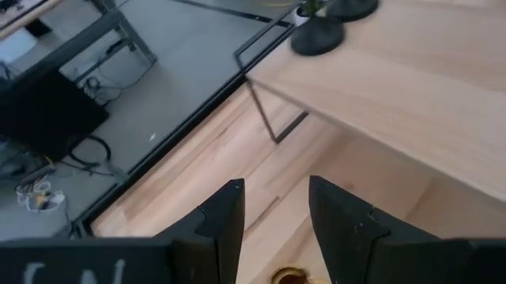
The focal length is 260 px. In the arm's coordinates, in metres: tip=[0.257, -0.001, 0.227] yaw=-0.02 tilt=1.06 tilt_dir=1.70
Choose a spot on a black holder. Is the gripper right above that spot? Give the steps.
Black holder: pixel (319, 35)
Where the gripper would land: (306, 255)
Offset right in the picture ≈ 0.049 m
Offset up in the picture ≈ 0.232 m
Picture right, in the arm's axes = (cos(yaw), sin(yaw)) = (cos(-0.02), sin(-0.02)) = (1.000, -0.020)
Picture up, in the arm's axes = (-sin(yaw), cos(yaw)) = (0.020, 1.000)
Move = offset right · picture right + offset up · picture up = 0.049 · (1.000, -0.020) + 0.232 · (0.020, 1.000) = (0.054, 0.231) m
Goal = tip + move = (0.257, -0.001) + (0.054, 0.231) = (0.311, 0.230) m
Distance to move = √(0.054² + 0.231²) = 0.237 m
Lined up (within 0.02 m)? 0.237 ≥ 0.02, so no
